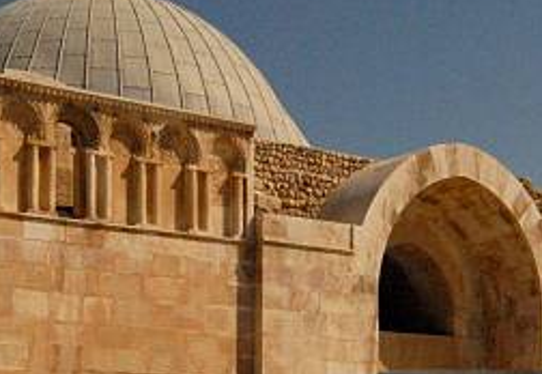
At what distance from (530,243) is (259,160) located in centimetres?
360

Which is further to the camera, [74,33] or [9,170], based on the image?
[74,33]

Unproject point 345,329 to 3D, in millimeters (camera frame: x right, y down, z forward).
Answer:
(790, 1520, 13031)

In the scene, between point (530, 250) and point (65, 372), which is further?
point (530, 250)

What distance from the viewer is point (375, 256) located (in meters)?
13.5

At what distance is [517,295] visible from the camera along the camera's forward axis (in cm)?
1551

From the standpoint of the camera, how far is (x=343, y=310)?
13054mm

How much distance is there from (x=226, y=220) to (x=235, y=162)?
24.1 inches

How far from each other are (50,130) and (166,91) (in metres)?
7.25

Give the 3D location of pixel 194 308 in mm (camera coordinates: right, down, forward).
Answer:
(-751, 1194, 12055)

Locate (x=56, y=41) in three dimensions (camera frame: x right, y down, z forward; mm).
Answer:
(-3240, -2189, 18837)

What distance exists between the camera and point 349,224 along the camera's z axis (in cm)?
1336

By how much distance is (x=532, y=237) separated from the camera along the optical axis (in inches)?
601

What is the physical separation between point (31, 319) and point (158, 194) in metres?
1.91

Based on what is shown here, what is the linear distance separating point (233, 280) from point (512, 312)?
15.5 ft

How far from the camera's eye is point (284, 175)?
14.5m

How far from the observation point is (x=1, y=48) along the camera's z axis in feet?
62.3

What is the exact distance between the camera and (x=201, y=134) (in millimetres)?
12604

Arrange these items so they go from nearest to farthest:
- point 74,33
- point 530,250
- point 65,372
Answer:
point 65,372
point 530,250
point 74,33

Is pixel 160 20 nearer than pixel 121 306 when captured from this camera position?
No

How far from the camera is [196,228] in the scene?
483 inches

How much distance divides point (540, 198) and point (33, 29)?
8.14 meters

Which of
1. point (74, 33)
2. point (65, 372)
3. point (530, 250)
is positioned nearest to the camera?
point (65, 372)
